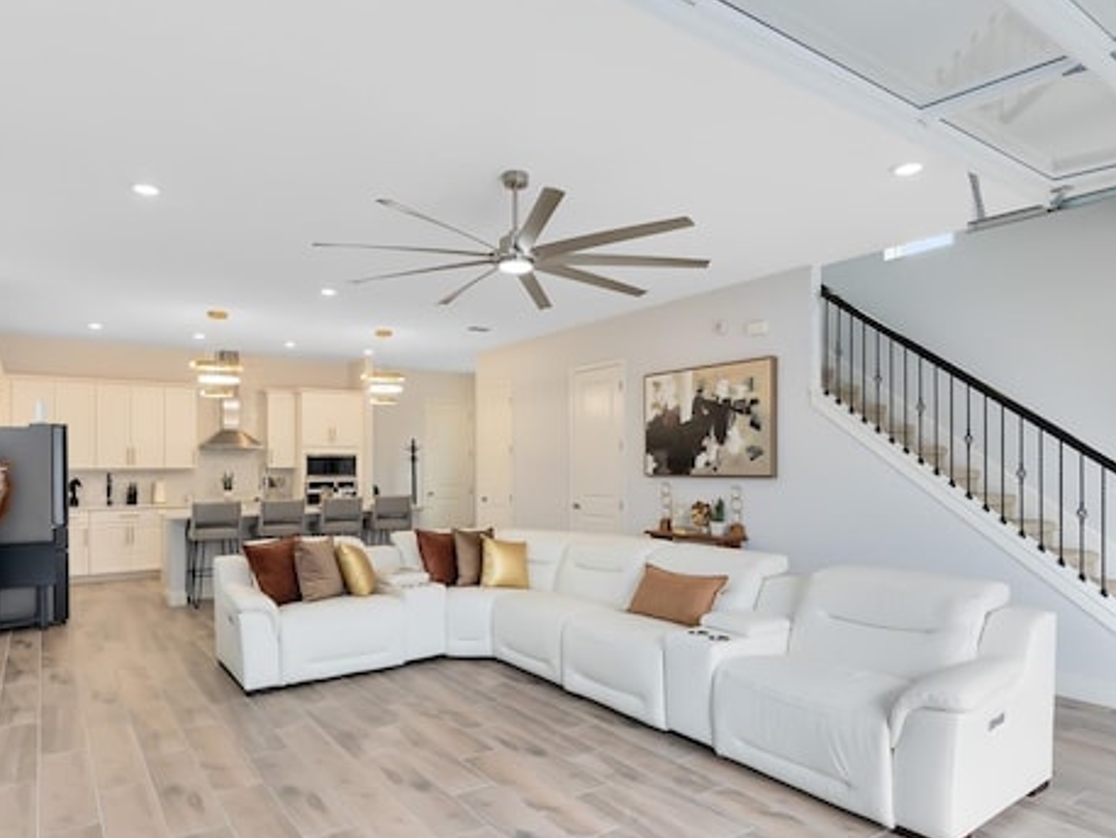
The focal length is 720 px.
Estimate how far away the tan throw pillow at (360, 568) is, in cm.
482.8
